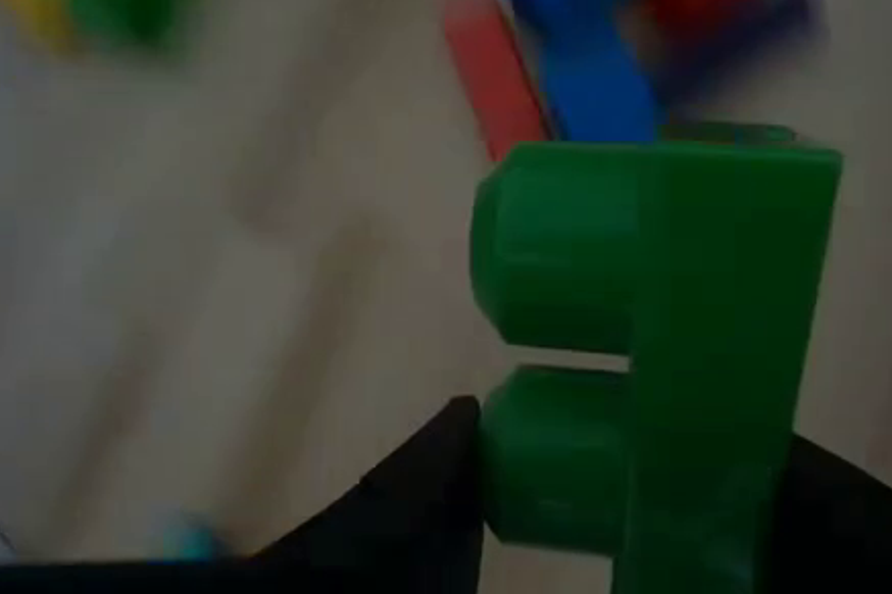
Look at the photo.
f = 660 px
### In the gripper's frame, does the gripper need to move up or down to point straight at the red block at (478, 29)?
Up.

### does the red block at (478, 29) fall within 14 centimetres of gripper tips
No.

